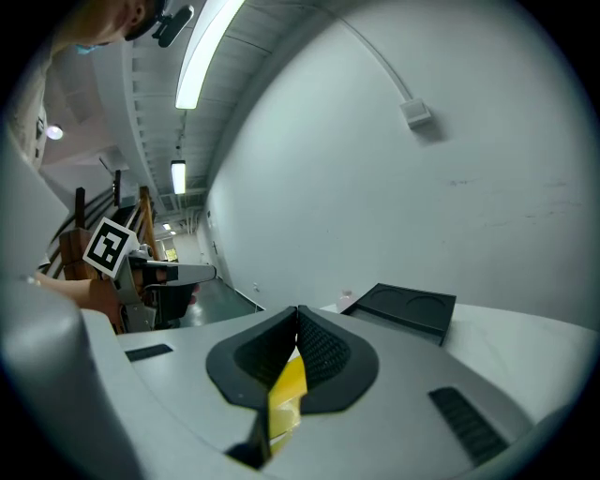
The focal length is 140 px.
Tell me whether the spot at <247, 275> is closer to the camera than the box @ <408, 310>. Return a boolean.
False

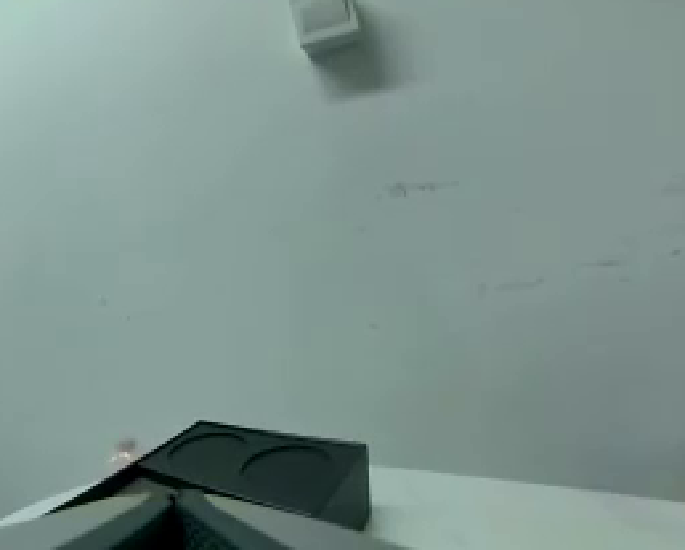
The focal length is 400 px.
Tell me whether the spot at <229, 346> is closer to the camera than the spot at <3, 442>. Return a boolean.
True

